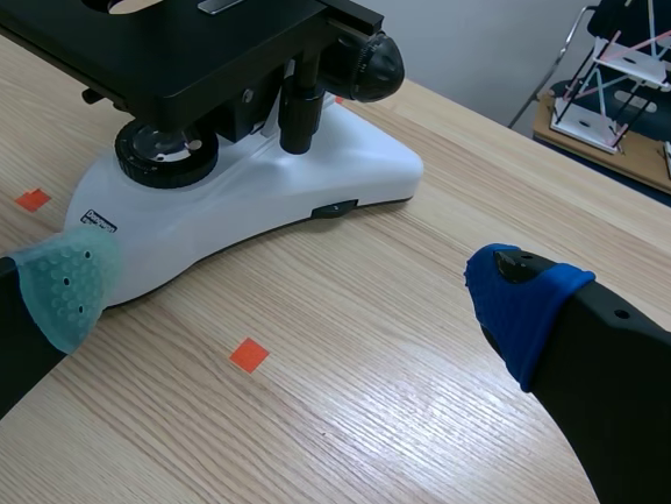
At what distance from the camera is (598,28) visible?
1035mm

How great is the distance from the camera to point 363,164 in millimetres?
363

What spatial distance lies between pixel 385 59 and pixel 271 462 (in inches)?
9.94

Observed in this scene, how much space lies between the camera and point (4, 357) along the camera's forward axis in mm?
84

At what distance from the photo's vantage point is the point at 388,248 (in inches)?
15.12

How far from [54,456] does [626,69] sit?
1165 mm

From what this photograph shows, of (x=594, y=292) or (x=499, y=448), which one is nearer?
(x=594, y=292)

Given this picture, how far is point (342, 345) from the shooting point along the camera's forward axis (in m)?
0.324

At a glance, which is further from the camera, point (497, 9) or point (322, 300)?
point (497, 9)

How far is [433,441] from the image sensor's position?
0.295m

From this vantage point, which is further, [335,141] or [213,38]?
[335,141]

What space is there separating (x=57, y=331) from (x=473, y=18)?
57.90 inches

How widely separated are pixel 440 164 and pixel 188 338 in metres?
0.295

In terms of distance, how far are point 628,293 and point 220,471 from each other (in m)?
0.367

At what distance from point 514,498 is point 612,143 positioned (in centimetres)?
102.7

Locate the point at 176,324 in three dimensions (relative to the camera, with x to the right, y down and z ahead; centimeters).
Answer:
(-10.9, 4.9, 31.0)

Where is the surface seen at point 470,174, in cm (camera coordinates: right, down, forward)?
(13.6, -7.9, 46.1)

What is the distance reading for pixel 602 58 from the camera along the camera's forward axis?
3.124 feet

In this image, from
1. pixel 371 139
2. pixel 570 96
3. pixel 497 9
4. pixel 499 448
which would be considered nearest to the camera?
pixel 499 448

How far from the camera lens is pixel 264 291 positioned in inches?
13.30

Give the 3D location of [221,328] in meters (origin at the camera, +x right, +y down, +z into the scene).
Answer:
(-0.079, 0.053, 0.314)

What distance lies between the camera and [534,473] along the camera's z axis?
294 mm

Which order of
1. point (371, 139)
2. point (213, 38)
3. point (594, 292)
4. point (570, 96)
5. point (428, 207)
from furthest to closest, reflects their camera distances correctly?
point (570, 96), point (428, 207), point (371, 139), point (213, 38), point (594, 292)
